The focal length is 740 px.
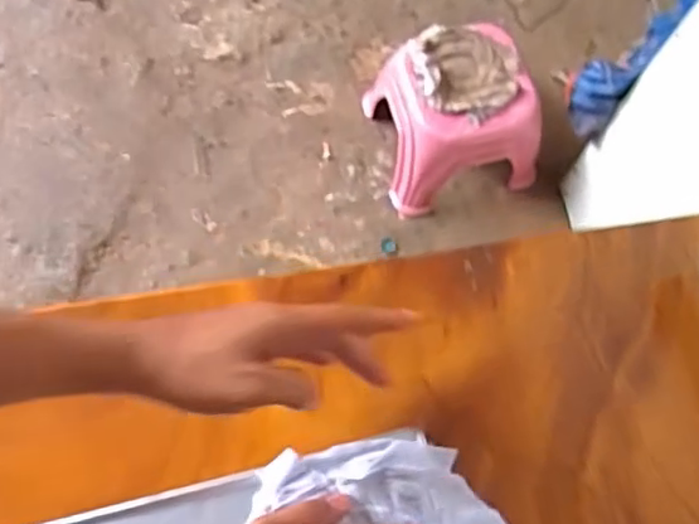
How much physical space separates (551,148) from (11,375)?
138.2 centimetres

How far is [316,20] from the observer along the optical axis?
1.678 meters

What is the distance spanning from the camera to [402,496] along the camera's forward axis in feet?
1.700

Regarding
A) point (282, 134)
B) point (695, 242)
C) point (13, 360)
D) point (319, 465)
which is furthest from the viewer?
point (282, 134)

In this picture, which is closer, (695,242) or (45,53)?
(695,242)

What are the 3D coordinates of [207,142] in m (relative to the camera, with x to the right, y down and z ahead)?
(-0.297, -0.248, 1.540)

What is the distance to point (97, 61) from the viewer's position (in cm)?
159.8

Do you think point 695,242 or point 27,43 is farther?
point 27,43

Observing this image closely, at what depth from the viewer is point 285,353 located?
42.4 cm

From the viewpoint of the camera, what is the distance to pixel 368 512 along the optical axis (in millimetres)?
517

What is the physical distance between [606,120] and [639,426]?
821 millimetres

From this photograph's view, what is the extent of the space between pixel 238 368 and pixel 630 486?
12.71 inches

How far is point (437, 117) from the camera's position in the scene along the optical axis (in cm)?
132.1

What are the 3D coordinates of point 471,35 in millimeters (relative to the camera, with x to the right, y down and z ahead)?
(227, -420, 1373)

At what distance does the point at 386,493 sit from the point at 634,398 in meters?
0.208

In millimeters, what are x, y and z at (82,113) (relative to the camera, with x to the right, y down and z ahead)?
(-565, -313, 1563)

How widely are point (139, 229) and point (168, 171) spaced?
5.36 inches

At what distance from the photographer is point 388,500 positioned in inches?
20.47

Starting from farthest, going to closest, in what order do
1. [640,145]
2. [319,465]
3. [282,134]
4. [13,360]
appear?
[282,134]
[640,145]
[319,465]
[13,360]

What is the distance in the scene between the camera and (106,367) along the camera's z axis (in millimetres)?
380

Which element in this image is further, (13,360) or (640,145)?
(640,145)

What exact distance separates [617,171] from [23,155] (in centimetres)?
118.6

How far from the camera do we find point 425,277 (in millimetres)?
583
